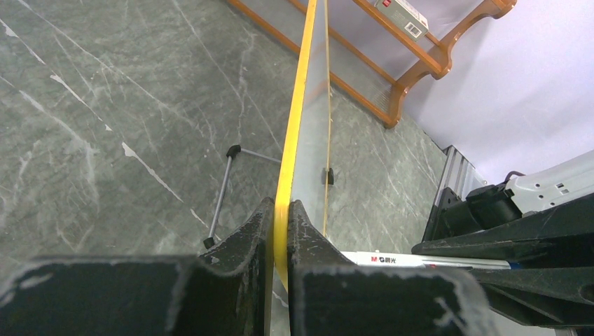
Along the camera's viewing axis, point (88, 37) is 0.40 metres out.
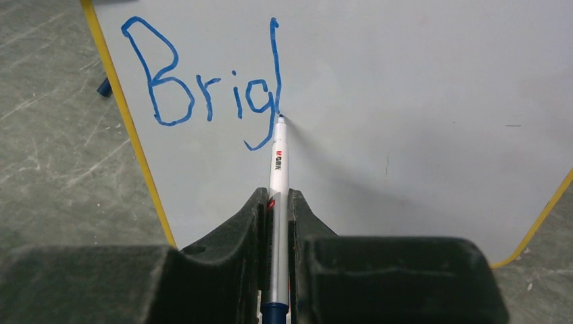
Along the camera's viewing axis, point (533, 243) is 0.35 metres out.
